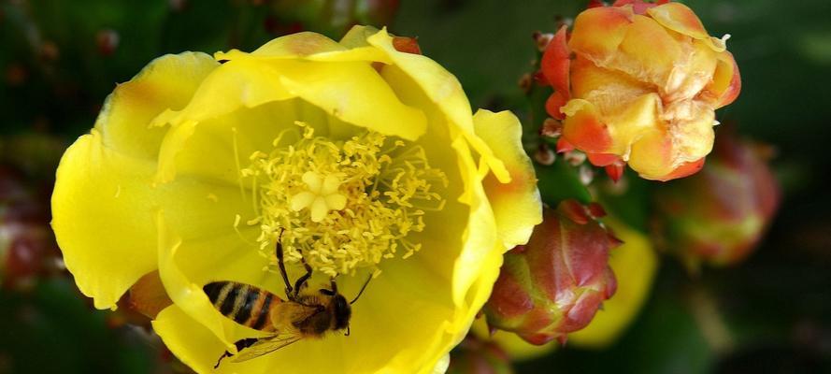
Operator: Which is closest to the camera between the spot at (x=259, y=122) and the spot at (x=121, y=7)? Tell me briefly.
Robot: Looks like the spot at (x=259, y=122).
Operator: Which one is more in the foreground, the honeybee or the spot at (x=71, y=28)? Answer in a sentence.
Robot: The honeybee is closest.
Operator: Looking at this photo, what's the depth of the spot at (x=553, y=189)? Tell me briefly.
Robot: 7 in from the camera.
